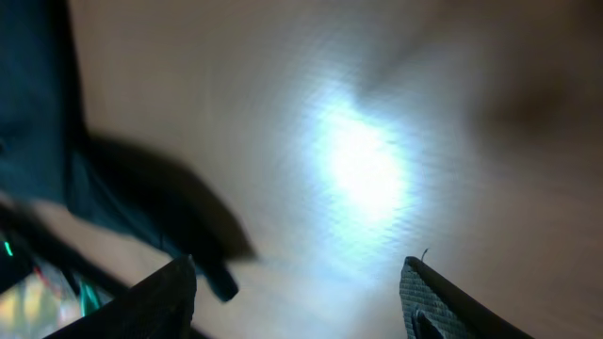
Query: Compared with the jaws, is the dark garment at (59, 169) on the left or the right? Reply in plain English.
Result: With respect to the fingers, the dark garment at (59, 169) is located on the left.
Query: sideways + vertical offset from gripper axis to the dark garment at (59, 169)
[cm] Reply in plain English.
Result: The in-plane displacement from the gripper axis to the dark garment at (59, 169) amounts to 21.0 centimetres to the left and 4.0 centimetres down.
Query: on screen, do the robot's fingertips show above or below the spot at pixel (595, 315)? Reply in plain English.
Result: The robot's fingertips appear above the spot at pixel (595, 315) in the image.
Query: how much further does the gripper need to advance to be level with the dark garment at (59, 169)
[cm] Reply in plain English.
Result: Measured along the approach axis, the fingertips are short of the dark garment at (59, 169) by 16.6 centimetres.
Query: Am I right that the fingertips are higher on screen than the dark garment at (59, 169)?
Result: No.
